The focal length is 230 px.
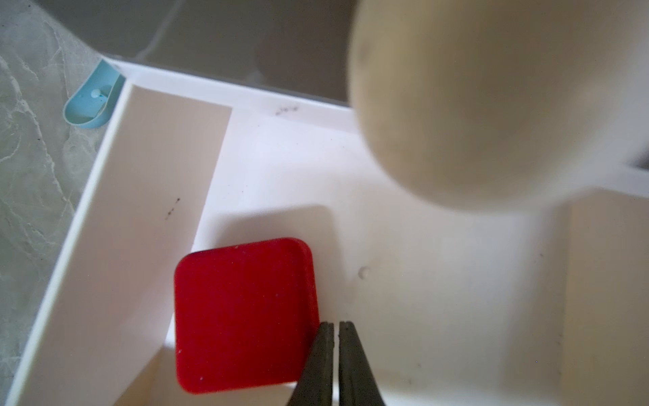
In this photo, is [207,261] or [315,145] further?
[315,145]

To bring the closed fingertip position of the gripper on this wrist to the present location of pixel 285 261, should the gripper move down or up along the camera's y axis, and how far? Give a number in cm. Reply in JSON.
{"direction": "up", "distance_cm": 2.9}

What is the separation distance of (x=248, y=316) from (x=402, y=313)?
68 millimetres

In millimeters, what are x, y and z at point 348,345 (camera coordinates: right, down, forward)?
(6, 45, 78)

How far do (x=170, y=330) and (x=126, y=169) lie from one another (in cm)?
7.8

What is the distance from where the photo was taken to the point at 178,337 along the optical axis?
0.300 feet

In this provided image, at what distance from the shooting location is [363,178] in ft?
0.382

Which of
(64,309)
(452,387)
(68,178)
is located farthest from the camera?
(68,178)

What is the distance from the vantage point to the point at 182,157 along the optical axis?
101 millimetres

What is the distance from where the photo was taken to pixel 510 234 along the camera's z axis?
4.29 inches

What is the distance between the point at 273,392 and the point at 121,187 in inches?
4.13

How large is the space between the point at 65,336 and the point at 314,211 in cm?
9.5

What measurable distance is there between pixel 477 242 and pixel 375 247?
4.9cm

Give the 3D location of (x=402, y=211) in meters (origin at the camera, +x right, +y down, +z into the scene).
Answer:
(0.036, 0.004, 0.113)

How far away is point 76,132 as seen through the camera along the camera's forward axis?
9.10 inches

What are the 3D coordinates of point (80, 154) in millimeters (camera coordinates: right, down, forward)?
(-249, -46, 226)

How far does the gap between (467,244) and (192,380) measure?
13.0 cm

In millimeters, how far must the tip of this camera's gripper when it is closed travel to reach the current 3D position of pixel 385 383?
36

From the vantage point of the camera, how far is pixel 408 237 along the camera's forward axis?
112mm

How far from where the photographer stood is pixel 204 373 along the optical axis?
0.291 feet

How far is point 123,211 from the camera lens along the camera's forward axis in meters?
0.083

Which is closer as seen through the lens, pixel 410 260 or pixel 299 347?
pixel 299 347

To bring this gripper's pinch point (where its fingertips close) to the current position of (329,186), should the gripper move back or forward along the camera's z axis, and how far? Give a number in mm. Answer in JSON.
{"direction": "forward", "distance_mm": 21}

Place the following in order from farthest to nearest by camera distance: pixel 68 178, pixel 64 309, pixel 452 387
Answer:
1. pixel 68 178
2. pixel 452 387
3. pixel 64 309

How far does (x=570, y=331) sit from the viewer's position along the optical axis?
0.099 m

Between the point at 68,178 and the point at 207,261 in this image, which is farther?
the point at 68,178

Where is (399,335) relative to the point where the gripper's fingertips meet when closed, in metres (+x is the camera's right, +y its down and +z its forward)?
(0.031, 0.006, 0.011)
